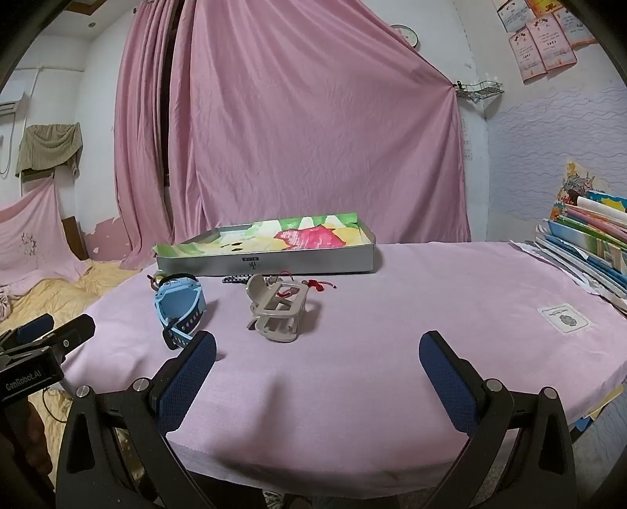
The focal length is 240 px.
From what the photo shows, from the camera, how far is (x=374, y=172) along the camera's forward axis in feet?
3.514

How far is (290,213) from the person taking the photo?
112.9cm

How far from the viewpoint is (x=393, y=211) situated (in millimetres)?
1093

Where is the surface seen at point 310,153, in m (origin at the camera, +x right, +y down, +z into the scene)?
(-0.025, -0.529, 1.069)

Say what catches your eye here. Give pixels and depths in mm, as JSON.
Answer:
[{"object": "table", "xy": [392, 313], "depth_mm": 224}]

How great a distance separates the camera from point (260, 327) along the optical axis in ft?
0.649

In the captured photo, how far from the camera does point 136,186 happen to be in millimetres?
1315

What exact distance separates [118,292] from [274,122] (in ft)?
3.475

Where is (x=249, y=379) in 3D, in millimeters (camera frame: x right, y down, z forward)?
(-47, 83, 154)

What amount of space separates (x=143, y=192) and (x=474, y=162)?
210.8cm

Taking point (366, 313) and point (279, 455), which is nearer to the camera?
point (279, 455)

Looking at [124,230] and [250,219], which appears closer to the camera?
[250,219]

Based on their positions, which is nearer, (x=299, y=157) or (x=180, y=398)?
(x=180, y=398)

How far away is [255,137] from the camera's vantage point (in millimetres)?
1048

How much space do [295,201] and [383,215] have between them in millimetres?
427

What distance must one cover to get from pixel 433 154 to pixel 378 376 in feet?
3.838

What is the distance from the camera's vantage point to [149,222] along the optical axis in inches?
55.38

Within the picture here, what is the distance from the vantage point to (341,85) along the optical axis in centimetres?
95.1
